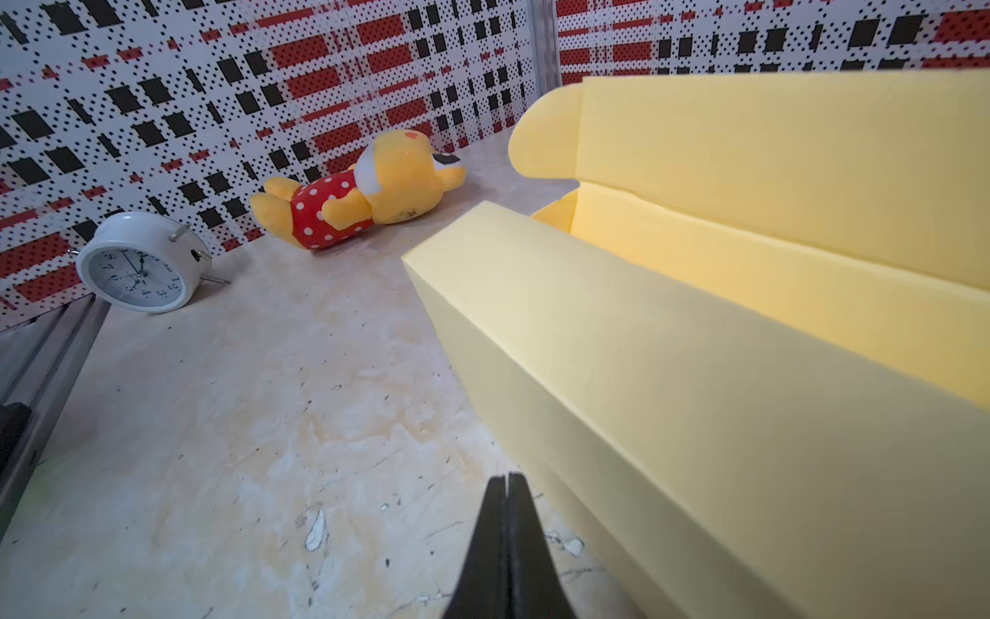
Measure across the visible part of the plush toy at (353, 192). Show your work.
Physical size: about 19.1 cm
Endpoints: (266, 228), (450, 154)
Size in pixels = sqrt((450 - 266)^2 + (228 - 154)^2) = 198 px
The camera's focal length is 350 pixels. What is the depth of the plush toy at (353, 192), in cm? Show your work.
Depth = focal length * physical size / size in pixels = 350 * 19.1 / 198 = 33.8 cm
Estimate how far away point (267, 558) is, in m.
0.16
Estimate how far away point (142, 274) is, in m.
0.33
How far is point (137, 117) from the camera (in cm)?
39.5
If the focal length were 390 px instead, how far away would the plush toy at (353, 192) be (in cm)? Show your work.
Depth = focal length * physical size / size in pixels = 390 * 19.1 / 198 = 37.6 cm
